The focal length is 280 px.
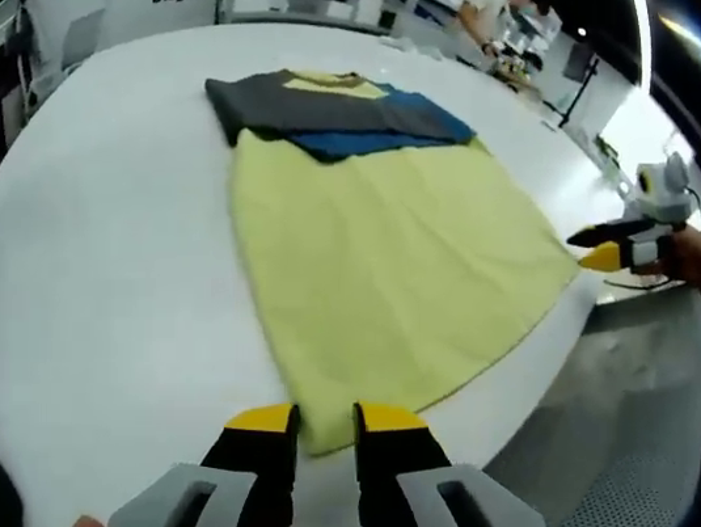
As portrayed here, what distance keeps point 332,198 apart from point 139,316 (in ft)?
0.487

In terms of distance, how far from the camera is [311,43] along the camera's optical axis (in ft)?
1.732

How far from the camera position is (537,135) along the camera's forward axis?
657 mm

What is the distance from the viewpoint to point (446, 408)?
0.449 feet

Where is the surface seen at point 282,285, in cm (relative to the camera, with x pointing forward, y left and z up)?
(14.9, 3.7, -1.2)

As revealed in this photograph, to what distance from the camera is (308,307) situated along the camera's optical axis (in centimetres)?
14.6

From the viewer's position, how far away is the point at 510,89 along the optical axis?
1287mm

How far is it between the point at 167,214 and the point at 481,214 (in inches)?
10.54

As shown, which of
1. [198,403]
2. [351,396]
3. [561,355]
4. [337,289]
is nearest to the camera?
[198,403]

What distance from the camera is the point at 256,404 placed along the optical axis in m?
0.112

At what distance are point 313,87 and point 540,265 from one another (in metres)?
0.342

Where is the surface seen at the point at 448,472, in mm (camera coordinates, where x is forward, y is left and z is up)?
(57, -28, -56)

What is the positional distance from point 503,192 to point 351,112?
0.203 m

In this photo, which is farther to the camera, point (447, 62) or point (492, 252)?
point (447, 62)

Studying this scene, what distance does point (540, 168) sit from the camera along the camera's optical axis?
43.8cm

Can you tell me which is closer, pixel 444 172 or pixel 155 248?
pixel 155 248

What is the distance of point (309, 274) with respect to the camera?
0.157 metres
